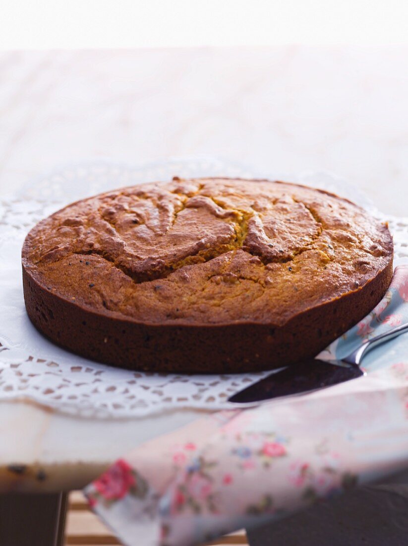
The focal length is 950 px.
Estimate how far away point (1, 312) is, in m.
0.653
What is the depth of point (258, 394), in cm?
56.2
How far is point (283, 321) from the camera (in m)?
0.582
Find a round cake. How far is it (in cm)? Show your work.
Location: (205, 273)
Edge pixels: (25, 284), (390, 265)
Size in the image = sqrt((390 - 25)^2 + (284 - 265)^2) = 365 px
True size ≈ 23.8 cm
Depth = focal length * true size / size in the image = 950 * 23.8 / 365 = 61.9 cm
